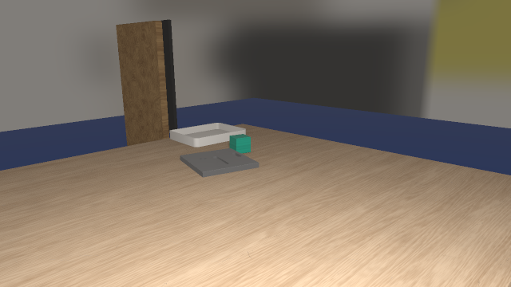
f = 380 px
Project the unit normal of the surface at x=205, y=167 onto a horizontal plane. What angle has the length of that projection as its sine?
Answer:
1 deg.
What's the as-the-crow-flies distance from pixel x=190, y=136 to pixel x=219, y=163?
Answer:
23 cm.
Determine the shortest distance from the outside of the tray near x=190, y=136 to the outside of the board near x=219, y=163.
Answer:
9 cm.
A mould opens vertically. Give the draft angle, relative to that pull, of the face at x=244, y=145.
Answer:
0 deg.
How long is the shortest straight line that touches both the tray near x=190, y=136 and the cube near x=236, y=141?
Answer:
9 cm.
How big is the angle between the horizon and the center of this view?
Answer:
14 deg.
